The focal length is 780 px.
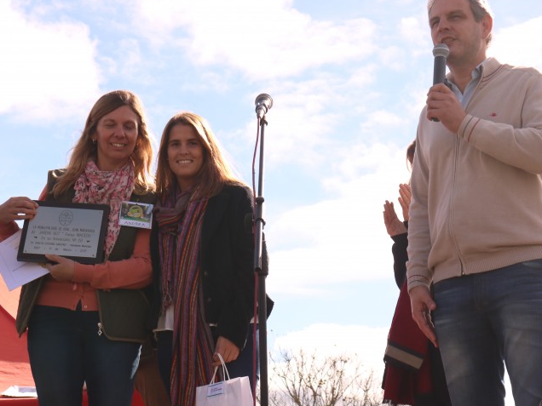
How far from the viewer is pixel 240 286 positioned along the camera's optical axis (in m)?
3.28

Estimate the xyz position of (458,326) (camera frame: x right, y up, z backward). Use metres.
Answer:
(0.59, -0.39, -2.50)

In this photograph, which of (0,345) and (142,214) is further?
(0,345)

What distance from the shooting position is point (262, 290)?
2688mm

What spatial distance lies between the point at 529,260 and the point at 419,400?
1221 millimetres

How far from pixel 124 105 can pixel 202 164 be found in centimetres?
47

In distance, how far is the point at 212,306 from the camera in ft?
10.7

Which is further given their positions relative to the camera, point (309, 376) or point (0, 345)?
point (309, 376)

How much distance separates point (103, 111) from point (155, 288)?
34.9 inches

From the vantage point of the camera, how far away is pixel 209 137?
3670 mm

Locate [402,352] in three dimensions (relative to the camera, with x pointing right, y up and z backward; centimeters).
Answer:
(57, -65, -340)

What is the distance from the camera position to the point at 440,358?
3405 millimetres

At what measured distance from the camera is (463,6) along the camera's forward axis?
2791 millimetres

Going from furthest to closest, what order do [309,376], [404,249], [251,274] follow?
1. [309,376]
2. [404,249]
3. [251,274]

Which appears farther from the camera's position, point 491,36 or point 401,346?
point 401,346

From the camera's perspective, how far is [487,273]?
246cm

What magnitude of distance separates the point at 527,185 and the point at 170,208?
1.60 metres

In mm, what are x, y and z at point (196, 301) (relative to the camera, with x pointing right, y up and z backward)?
(-313, -415, -3288)

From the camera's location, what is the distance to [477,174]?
258 centimetres

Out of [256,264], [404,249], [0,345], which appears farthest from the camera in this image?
[0,345]

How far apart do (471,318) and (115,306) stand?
1.48 meters

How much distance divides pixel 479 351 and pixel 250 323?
108cm

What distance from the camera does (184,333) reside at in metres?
3.25
